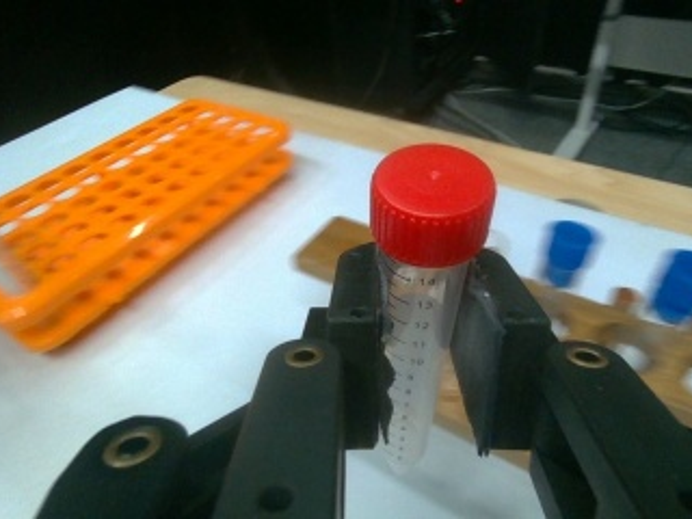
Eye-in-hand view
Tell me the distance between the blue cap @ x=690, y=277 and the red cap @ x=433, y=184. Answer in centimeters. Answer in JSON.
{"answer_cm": 10.8}
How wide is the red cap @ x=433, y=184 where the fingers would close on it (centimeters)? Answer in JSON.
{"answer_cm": 1.6}
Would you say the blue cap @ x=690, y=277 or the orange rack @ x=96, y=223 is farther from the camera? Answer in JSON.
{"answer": "orange rack"}
